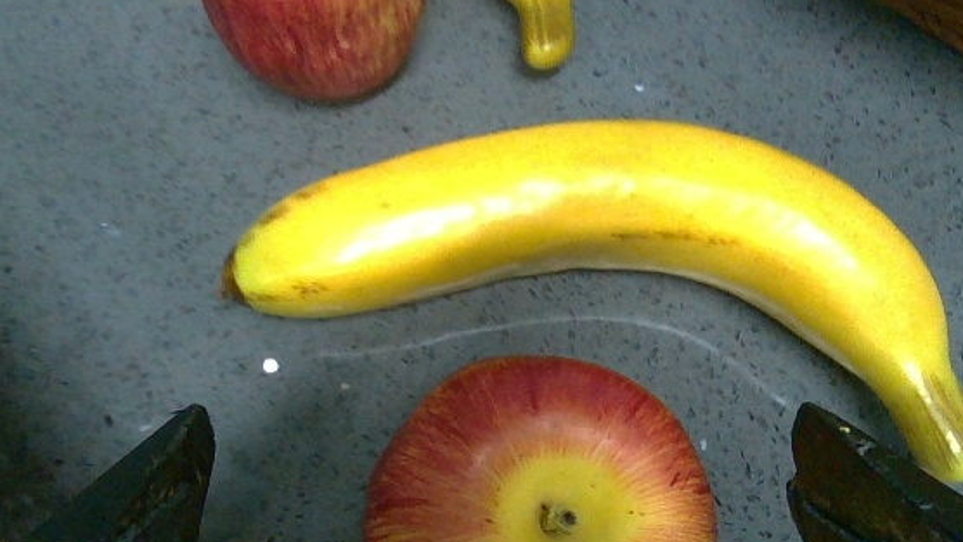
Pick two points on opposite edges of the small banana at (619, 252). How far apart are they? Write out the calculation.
Physical size ≈ 16.1 cm
Endpoints: (328, 180), (947, 333)
Size in pixels = √((947 - 328)² + (333 - 180)²) = 638 px
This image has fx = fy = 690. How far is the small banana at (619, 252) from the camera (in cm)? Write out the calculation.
Distance from the camera = focal length × physical size / size in pixels = 690 × 16.1 / 638 = 17.4 cm
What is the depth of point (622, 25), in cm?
25.0
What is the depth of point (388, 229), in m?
0.178
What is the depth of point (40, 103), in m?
0.236
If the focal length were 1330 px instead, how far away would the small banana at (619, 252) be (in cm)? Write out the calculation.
Distance from the camera = focal length × physical size / size in pixels = 1330 × 16.1 / 638 = 33.6 cm
